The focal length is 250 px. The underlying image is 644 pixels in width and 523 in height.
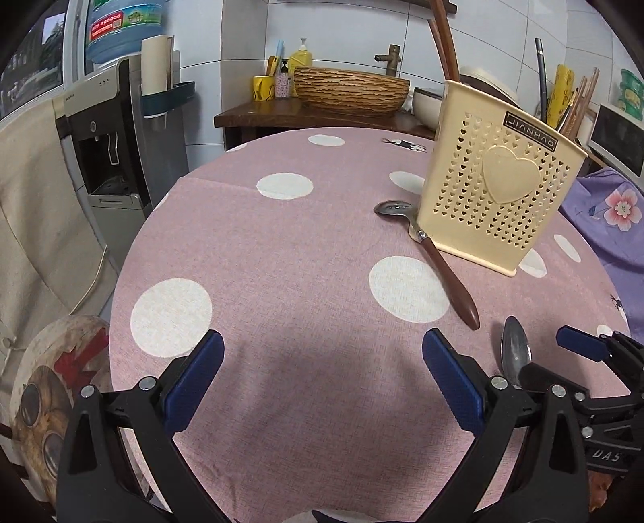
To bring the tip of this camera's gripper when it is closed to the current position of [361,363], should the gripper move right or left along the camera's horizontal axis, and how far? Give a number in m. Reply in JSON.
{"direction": "right", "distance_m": 0.025}

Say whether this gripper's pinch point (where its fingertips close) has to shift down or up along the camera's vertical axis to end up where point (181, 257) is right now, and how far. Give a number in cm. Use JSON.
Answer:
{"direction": "up", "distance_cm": 3.7}

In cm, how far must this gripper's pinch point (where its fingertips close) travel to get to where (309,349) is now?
3.0

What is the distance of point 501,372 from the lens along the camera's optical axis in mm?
136

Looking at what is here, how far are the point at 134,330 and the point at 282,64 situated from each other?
109.6 cm

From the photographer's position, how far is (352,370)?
5.56 inches

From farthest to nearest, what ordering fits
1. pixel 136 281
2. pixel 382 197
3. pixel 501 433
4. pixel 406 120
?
pixel 406 120, pixel 382 197, pixel 136 281, pixel 501 433

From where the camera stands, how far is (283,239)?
22.2 centimetres

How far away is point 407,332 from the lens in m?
0.162

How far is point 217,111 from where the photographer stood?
65.3cm

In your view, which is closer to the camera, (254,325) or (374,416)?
(374,416)

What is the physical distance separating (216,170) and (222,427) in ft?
1.055

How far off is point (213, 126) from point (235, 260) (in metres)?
0.729

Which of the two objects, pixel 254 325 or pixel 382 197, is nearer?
pixel 254 325

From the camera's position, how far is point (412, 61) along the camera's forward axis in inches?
29.69

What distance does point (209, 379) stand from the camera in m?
0.091

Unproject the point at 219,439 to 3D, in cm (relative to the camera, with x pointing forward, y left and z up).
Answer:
(10.2, 5.6, -9.9)

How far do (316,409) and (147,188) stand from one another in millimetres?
772

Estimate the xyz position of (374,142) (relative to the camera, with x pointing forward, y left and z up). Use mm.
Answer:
(463, -109, 242)

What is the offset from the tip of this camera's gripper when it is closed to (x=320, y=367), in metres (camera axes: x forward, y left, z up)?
(0.011, 0.001, -0.031)

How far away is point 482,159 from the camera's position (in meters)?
0.156

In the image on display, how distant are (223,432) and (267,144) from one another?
1.401 feet

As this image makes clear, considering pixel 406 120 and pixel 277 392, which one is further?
pixel 406 120

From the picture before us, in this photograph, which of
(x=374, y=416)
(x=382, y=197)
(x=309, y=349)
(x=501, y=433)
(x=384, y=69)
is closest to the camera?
(x=501, y=433)

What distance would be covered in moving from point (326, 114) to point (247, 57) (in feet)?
1.486

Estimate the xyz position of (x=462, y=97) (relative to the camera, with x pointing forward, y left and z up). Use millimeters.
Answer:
(132, -104, 119)

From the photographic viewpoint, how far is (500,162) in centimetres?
14.9
